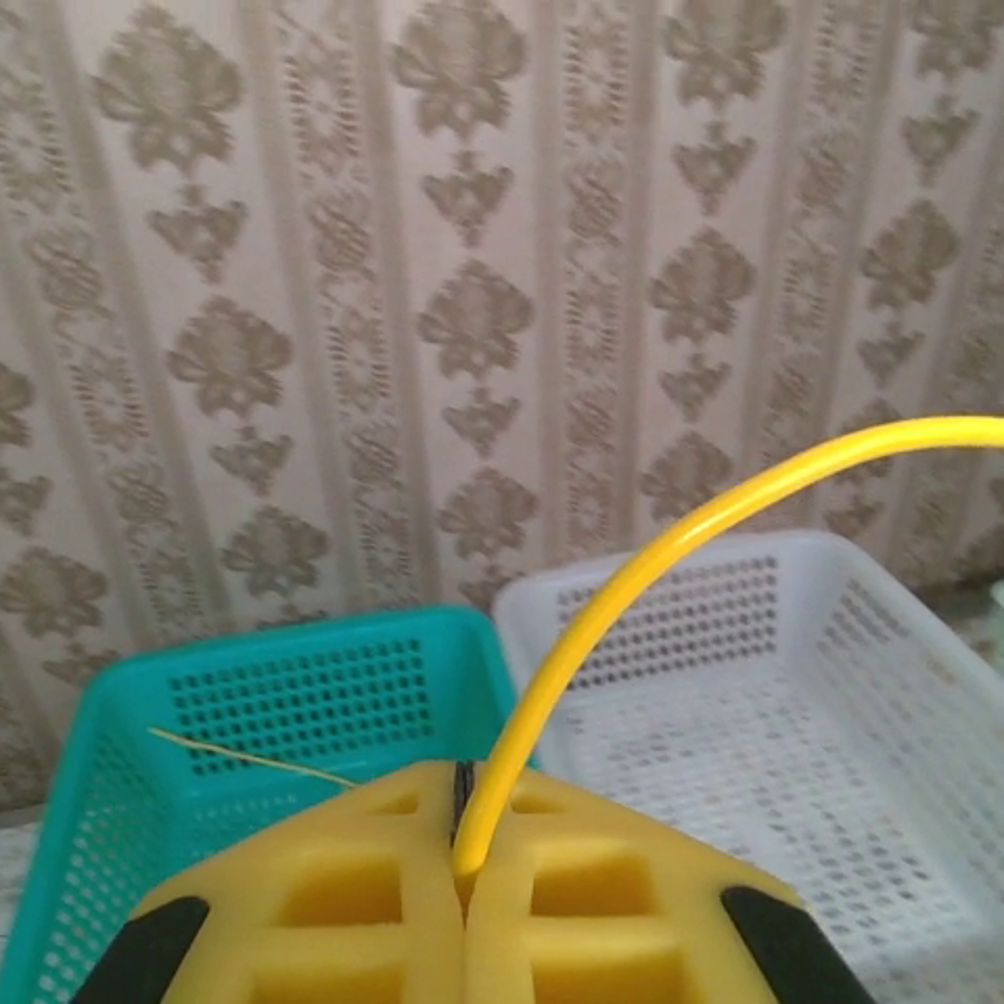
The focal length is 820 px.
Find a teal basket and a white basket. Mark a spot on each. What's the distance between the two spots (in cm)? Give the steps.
Teal basket: pixel (360, 699), depth ~ 55.6 cm
White basket: pixel (779, 705), depth ~ 58.3 cm
Gap across the image ~ 29.7 cm
Depth gap = 58.3 - 55.6 = 2.7 cm
Total distance = sqrt(gap across the image**2 + depth gap**2) = sqrt(29.7**2 + 2.7**2) = 29.8 cm
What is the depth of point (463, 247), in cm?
45.0
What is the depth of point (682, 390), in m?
0.53
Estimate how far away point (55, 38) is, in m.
0.36
